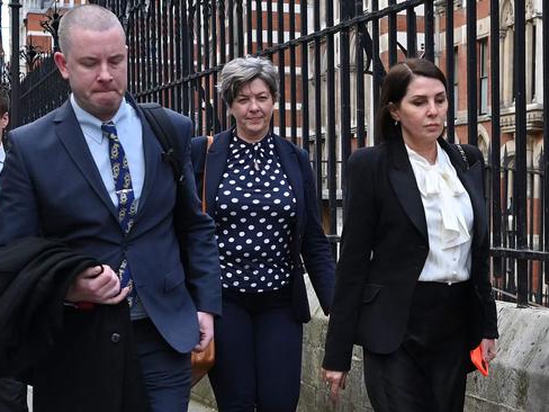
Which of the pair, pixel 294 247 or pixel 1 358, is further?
pixel 294 247

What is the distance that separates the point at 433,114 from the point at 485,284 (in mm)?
642

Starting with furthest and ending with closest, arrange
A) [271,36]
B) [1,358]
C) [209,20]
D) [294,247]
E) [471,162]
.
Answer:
[209,20] > [271,36] > [294,247] > [471,162] > [1,358]

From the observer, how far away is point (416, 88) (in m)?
3.93

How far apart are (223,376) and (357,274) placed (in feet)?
4.14

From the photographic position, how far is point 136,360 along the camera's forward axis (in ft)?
12.0

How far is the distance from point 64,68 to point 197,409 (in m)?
4.48

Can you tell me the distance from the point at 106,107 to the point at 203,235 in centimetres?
64

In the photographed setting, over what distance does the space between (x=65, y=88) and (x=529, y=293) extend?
7834 mm

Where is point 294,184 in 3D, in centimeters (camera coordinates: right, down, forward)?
(9, -10, 507)

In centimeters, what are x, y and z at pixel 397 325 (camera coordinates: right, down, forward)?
(43, 42, 387)

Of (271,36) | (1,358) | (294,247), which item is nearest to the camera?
(1,358)

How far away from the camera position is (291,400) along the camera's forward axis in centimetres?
506

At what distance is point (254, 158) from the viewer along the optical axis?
16.8 feet

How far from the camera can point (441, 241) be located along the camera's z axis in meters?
3.88

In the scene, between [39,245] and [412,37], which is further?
[412,37]

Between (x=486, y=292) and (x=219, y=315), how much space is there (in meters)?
0.98

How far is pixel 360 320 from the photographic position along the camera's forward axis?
13.1 feet

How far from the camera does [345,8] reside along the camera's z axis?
6176 mm

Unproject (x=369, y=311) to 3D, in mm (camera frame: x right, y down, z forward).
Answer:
(343, 379, 3959)

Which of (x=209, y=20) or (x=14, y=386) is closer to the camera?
(x=14, y=386)

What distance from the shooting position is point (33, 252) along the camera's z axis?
3.45 meters

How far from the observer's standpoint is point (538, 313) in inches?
190
